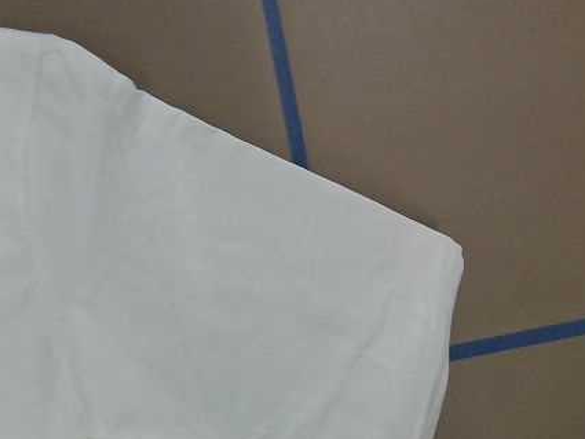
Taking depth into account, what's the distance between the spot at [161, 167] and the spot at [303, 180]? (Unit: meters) 0.090 meters
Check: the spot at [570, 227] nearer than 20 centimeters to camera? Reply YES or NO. NO
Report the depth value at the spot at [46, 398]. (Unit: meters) 0.395 meters
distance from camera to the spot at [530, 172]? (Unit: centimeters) 39.3 centimeters
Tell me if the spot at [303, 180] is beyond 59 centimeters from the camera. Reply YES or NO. NO
